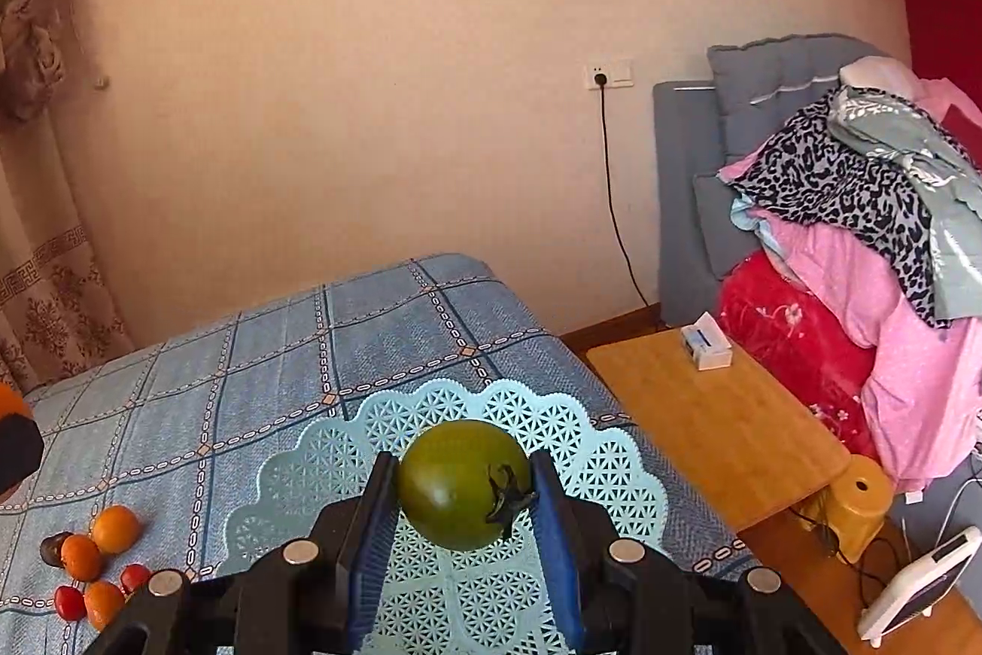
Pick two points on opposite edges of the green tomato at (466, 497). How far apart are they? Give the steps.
Real size ≈ 3.3 cm
Edge pixels: (456, 420), (473, 551)
Size in the image = √((473 - 456)² + (551 - 420)²) = 132 px
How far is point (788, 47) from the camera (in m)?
1.01
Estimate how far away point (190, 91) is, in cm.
86.6
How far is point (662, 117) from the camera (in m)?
1.23
